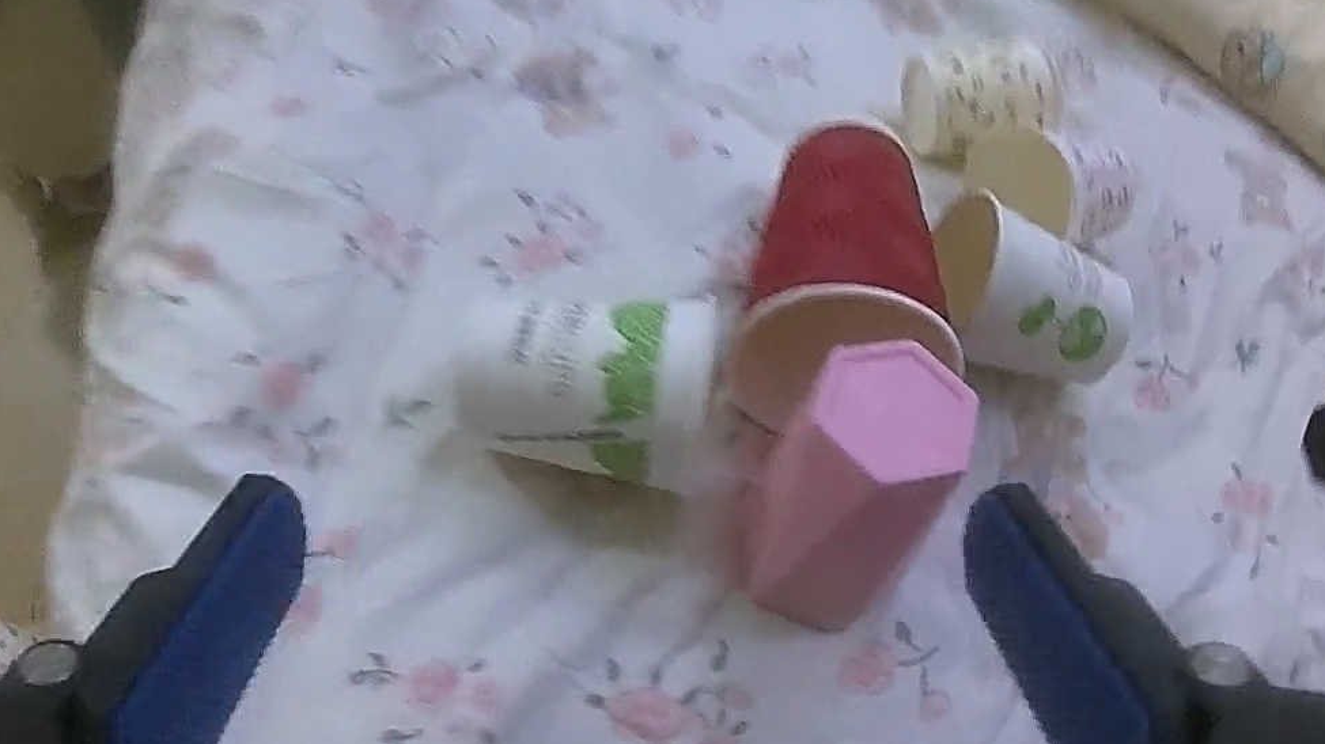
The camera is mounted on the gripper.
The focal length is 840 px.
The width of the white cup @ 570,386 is 5.8 cm.
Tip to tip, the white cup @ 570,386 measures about 8.4 cm.
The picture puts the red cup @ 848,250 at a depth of 28.8 cm.
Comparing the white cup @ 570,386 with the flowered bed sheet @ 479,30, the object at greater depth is the flowered bed sheet.
